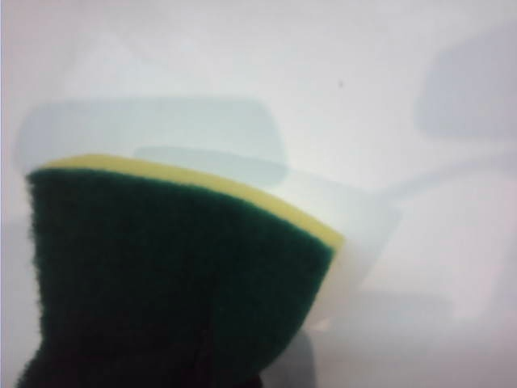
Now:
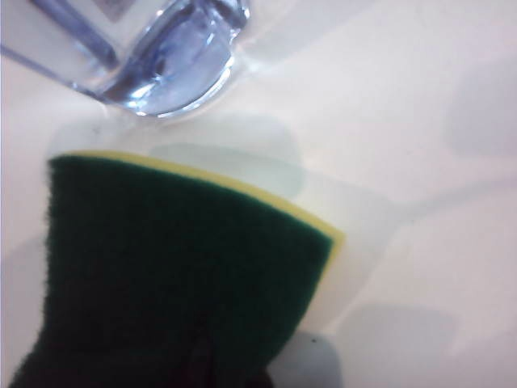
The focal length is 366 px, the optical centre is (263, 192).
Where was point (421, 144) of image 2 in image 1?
out of view
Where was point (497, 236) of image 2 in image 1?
out of view
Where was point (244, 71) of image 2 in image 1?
out of view
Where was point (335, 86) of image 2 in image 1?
out of view
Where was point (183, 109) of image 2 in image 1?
out of view
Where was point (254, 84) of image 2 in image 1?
out of view
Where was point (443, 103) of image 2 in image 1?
out of view
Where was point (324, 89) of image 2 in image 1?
out of view
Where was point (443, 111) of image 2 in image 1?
out of view
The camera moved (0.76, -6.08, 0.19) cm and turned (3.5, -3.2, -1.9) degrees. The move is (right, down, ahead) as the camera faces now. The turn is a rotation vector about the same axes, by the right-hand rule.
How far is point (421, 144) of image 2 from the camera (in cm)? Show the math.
In image 1: out of view, so can't triangulate
Depth by eye ≈ 10.0 cm
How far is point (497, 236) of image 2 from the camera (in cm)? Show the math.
In image 1: out of view, so can't triangulate
Depth by eye ≈ 9.3 cm
